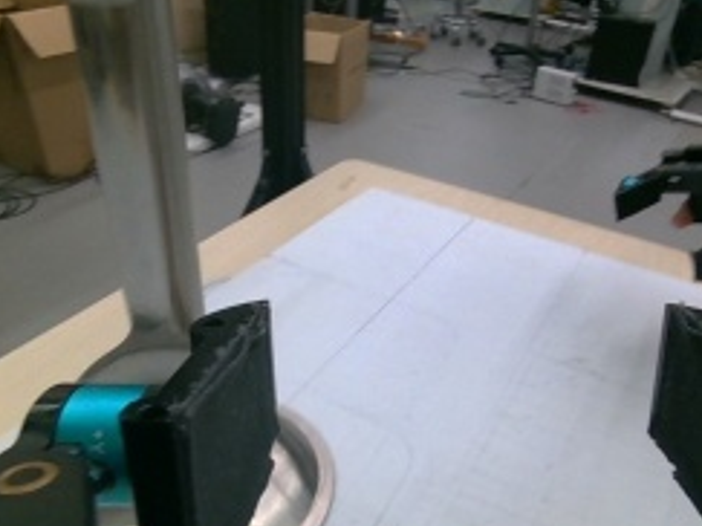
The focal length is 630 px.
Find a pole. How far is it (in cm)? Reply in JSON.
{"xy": [131, 154], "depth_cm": 24.4}
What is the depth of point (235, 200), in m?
2.101
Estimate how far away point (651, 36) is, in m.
3.385
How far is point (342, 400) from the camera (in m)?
0.440
